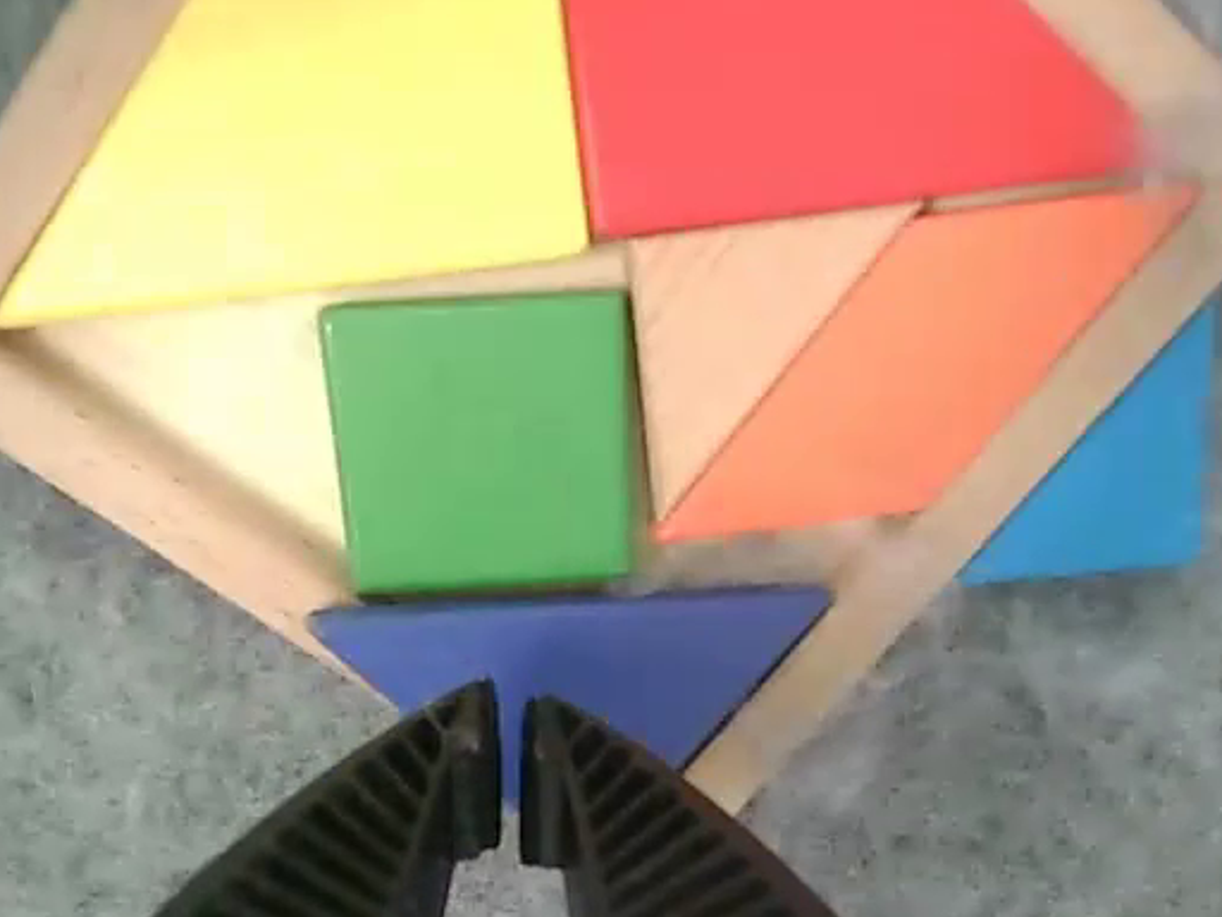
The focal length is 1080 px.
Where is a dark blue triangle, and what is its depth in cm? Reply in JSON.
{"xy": [619, 657], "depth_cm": 13.8}
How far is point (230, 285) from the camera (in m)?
0.125
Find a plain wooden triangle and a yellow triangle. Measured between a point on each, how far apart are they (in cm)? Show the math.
Plain wooden triangle: at (738, 335), depth ≈ 12.9 cm
Yellow triangle: at (332, 144), depth ≈ 12.0 cm
Offset in the image plane ≈ 5.0 cm
Depth offset = 12.9 - 12.0 = 0.9 cm
Distance = √(offset in the image plane² + depth offset²) = √(5.0² + 0.9²) = 5.1 cm
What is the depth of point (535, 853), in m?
0.114
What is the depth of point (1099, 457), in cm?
13.6
